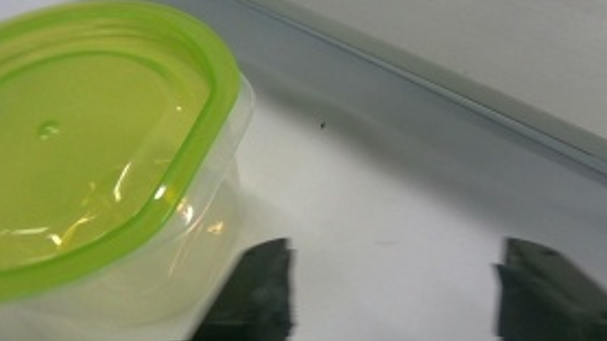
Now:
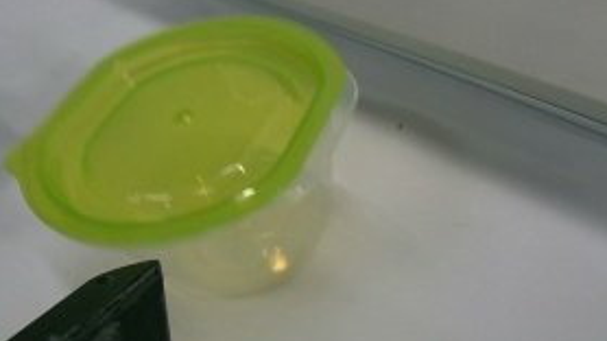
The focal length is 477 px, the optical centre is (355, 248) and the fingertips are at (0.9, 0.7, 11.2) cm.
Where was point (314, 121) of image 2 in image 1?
[208, 127]
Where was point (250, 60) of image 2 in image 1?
[127, 54]
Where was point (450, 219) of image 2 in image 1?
[370, 233]
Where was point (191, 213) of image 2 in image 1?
[72, 248]
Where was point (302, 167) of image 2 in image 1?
[193, 183]
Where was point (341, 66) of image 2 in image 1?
[233, 64]
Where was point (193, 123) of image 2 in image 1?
[61, 135]
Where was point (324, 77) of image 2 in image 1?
[215, 76]
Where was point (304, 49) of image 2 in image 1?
[190, 42]
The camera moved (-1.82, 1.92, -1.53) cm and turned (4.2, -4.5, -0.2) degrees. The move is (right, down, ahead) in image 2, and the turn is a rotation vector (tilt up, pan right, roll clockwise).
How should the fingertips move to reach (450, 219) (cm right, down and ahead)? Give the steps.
Same point in image 1: (370, 233)
Lens distortion: small
With the camera's turn undone = (370, 233) rotated by (-4.2, 4.5, 0.2) degrees = (408, 268)
Shift in y = 268 − 219 = 49 px
Pixels from centre = 268 − 248 = 20 px
Depth = (focal length × move down − pixels from centre × move ahead) ÷ shift = (477 × 1.92 − 20 × (-1.53)) ÷ 49 = (915.84 − (-30.6)) ÷ 49 = 946.44 ÷ 49 = 19.3 cm
Right of the camera = (x − centre x) × depth ÷ focal length = (450 − 355) × 19.3 ÷ 477 = 3.8 cm
Down from the camera = (y − centre y) × depth ÷ focal length = (219 − 248) × 19.3 ÷ 477 = -1.2 cm
Offset = (right, down, depth) − fingertips = (3.8, -1.2, 19.3) − (0.9, 0.7, 11.2) = (2.9, -1.9, 8.1) cm
Would the fingertips close on that exact spot? no
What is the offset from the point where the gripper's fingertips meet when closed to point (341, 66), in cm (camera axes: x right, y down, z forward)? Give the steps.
Same point in image 1: (233, 64)
Lens distortion: small
With the camera's turn undone = (233, 64) rotated by (-4.2, 4.5, 0.2) degrees = (275, 105)
Shift in x = 275 − 341 = -66 px
Pixels from centre = 275 − 355 = -80 px
Depth = (focal length × move right − pixels from centre × move ahead) ÷ shift = (477 × (-1.82) − (-80) × (-1.53)) ÷ (-66) = (-868.14 − 122.4) ÷ (-66) = -990.54 ÷ (-66) = 15.0 cm
Right of the camera = (x − centre x) × depth ÷ focal length = (341 − 355) × 15.0 ÷ 477 = -0.4 cm
Down from the camera = (y − centre y) × depth ÷ focal length = (66 − 248) × 15.0 ÷ 477 = -5.7 cm
Offset = (right, down, depth) − fingertips = (-0.4, -5.7, 15.0) − (0.9, 0.7, 11.2) = (-1.3, -6.4, 3.8) cm
Would the fingertips close on that exact spot? no
